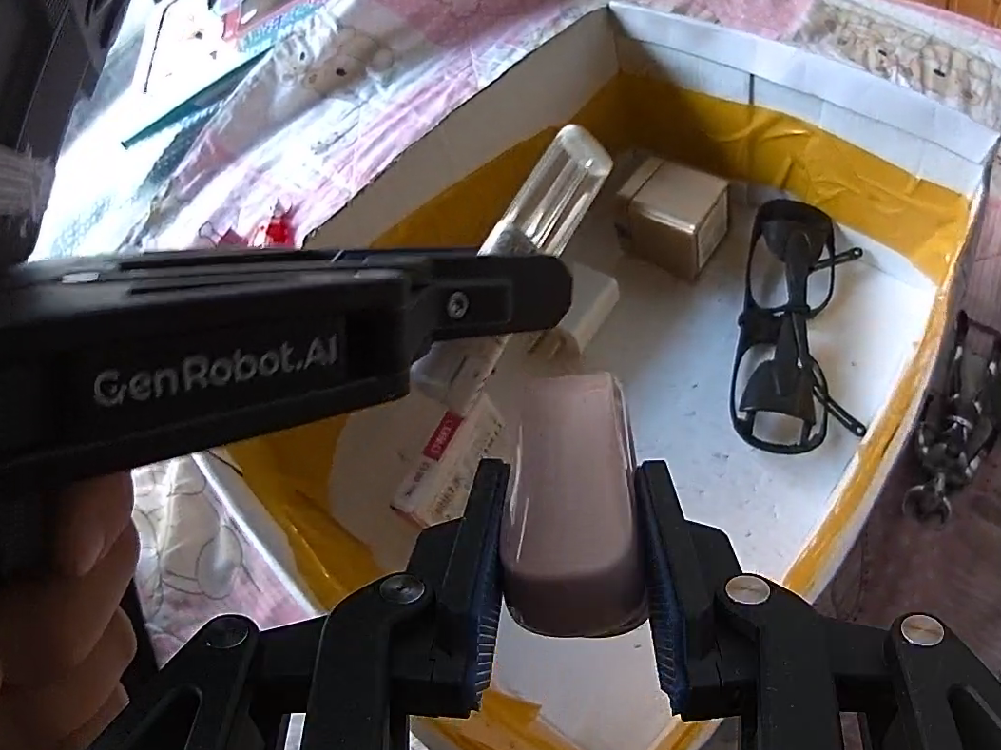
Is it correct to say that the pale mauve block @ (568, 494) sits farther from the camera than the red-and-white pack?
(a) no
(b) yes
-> a
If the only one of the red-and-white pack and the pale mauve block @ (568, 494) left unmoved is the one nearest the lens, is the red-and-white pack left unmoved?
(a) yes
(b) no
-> b
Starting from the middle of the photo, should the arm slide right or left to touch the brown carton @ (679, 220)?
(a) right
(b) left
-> a
